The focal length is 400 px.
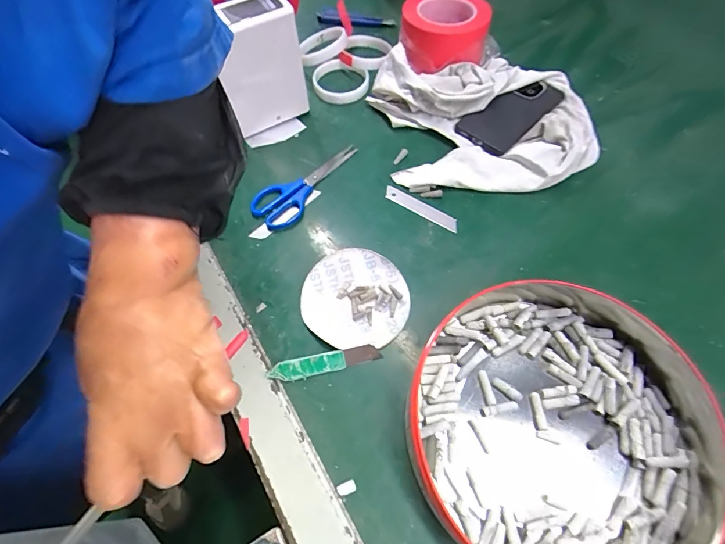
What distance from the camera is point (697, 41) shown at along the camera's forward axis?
662 millimetres

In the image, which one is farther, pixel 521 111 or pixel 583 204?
pixel 521 111

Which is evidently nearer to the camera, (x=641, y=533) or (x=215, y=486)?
(x=641, y=533)

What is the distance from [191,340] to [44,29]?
0.167 metres

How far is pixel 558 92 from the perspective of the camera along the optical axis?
1.884 feet

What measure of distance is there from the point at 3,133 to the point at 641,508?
0.500 meters

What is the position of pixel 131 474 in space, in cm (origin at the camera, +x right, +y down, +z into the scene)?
(-11.0, 9.6, 19.1)

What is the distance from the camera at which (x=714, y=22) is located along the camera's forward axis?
61.1 cm

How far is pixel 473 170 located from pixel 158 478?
46.2cm

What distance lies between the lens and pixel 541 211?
49.1cm

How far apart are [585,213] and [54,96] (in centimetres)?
51.9

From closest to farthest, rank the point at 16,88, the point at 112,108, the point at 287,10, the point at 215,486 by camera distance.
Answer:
the point at 16,88
the point at 112,108
the point at 287,10
the point at 215,486

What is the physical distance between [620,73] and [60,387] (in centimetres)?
79.3

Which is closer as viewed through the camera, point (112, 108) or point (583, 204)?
point (112, 108)

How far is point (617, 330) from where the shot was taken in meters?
0.401

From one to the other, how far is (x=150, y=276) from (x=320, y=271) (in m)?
0.233

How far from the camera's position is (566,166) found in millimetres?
498

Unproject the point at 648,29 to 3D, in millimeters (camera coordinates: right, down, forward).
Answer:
(500, -425, 702)

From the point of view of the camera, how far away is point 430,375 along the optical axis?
39.2cm

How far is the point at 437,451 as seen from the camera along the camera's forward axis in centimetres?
35.8

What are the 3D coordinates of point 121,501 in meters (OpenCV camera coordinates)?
(-0.112, 0.106, 0.186)

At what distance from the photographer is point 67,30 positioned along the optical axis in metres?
0.198

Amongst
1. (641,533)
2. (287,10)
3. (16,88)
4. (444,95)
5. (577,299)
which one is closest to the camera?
(16,88)
